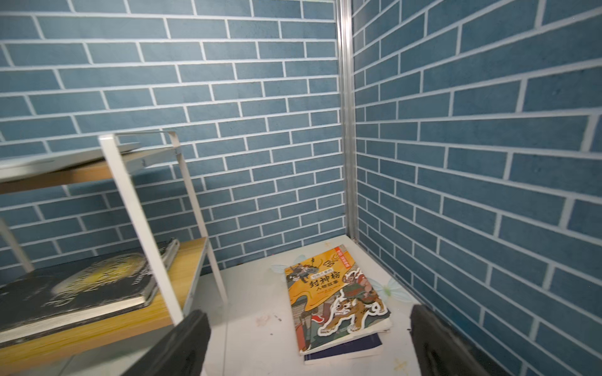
The colourful book seen at (x=336, y=296) lies to the gripper's right.
Measured along the approach axis, the fingertips are short of the colourful book seen at (x=336, y=296) by 25.1 centimetres.
